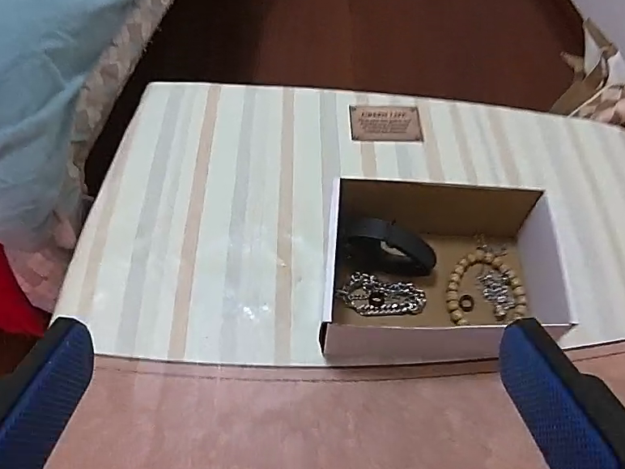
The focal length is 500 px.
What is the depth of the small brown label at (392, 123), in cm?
53.6
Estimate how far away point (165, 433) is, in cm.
32.5
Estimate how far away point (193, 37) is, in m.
1.355
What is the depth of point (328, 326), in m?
0.316
